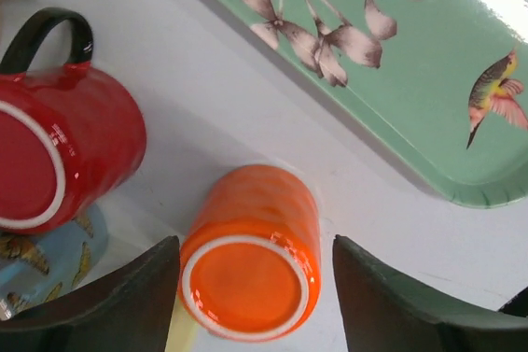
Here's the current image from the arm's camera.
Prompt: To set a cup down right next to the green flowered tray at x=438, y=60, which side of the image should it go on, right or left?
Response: right

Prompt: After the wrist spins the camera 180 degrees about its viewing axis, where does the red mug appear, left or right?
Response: right

